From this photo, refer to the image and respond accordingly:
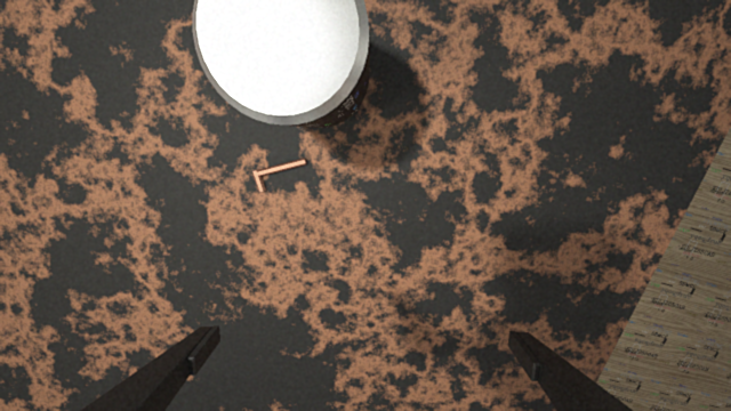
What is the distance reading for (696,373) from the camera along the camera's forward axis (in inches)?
49.25

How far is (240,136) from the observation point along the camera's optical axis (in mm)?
247

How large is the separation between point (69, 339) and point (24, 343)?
0.139 feet

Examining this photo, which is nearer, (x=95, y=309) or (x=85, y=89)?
(x=85, y=89)

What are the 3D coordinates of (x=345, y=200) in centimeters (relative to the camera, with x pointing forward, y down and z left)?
(25.7, -0.4, 1.6)

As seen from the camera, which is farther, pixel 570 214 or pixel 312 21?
pixel 570 214

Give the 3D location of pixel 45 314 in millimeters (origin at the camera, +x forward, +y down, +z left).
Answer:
(284, 98, 287)

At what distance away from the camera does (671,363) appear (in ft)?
4.074

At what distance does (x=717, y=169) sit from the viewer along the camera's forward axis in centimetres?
106.9

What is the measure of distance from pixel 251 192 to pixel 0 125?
19.9cm

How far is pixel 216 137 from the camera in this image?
0.810ft

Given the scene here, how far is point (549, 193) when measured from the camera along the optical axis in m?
0.254

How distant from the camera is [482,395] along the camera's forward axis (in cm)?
29.8

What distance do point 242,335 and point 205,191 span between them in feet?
0.438

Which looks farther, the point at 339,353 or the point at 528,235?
the point at 339,353

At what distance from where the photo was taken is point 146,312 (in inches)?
11.12

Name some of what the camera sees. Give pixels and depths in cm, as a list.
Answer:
- can [286, 57]: 13.1 cm
- hex key [275, 169]: 24.7 cm

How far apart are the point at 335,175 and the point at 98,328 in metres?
0.258
